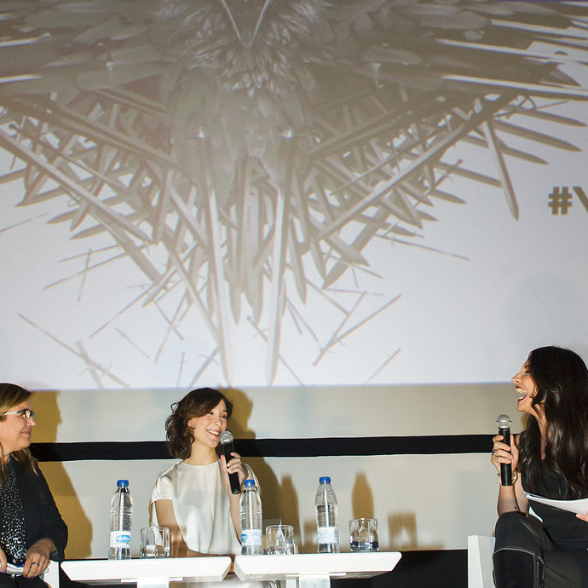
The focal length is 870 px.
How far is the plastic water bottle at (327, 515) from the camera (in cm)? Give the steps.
Edges: (325, 476), (328, 553)
Actual size: about 18.6 cm
Size in the image = sqrt((328 - 325)^2 + (553 - 476)^2) = 77 px
Depth = focal length * actual size / size in the image = 870 * 18.6 / 77 = 210.2 cm
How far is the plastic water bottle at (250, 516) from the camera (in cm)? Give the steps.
Edges: (249, 478), (252, 555)
Actual size: about 18.9 cm
Size in the image = sqrt((252 - 249)^2 + (555 - 478)^2) = 77 px
Depth = focal length * actual size / size in the image = 870 * 18.9 / 77 = 213.5 cm
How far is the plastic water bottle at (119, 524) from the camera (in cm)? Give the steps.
Edges: (121, 480), (119, 559)
Actual size: about 19.8 cm
Size in the image = sqrt((121 - 119)^2 + (559 - 480)^2) = 79 px
Depth = focal length * actual size / size in the image = 870 * 19.8 / 79 = 218.1 cm
